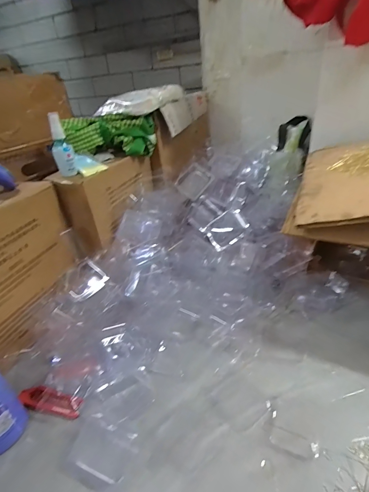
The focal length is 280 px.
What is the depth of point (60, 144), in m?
0.53
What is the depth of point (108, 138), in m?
0.63
